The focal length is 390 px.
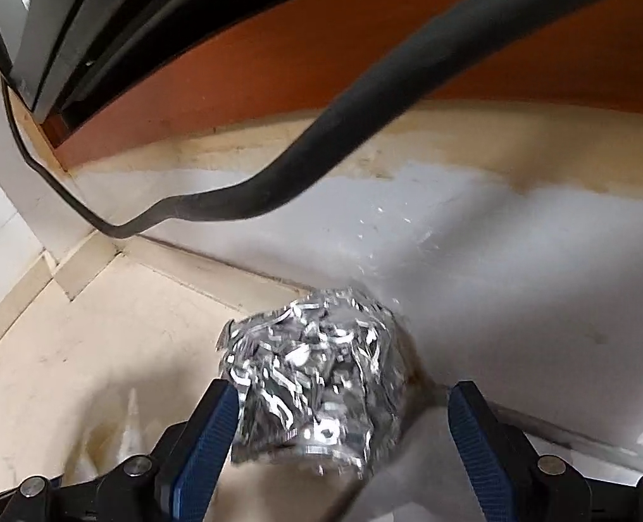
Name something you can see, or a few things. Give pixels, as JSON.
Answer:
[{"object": "foil ball", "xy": [314, 384]}, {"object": "black cable", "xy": [390, 112]}]

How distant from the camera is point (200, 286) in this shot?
1.079ft

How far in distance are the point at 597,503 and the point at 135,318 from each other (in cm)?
38.3

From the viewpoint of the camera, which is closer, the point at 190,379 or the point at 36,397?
the point at 190,379

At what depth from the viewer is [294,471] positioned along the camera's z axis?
18.0 centimetres

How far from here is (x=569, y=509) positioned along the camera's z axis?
0.06m

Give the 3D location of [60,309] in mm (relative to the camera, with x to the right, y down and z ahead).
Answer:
(-369, 60, 461)

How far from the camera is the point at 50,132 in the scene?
1.237 ft

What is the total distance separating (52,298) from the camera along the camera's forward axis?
0.51m

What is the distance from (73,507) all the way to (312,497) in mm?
128

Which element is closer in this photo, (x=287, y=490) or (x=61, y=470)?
(x=287, y=490)

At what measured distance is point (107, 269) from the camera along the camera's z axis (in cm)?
48.1

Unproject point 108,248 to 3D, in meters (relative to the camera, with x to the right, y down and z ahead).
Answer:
(-0.303, -0.022, 0.500)

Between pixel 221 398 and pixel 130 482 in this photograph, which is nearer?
pixel 130 482

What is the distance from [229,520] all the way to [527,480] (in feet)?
0.53

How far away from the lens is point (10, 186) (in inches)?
16.22

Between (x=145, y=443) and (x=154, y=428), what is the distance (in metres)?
0.01

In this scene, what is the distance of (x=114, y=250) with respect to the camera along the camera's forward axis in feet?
1.66
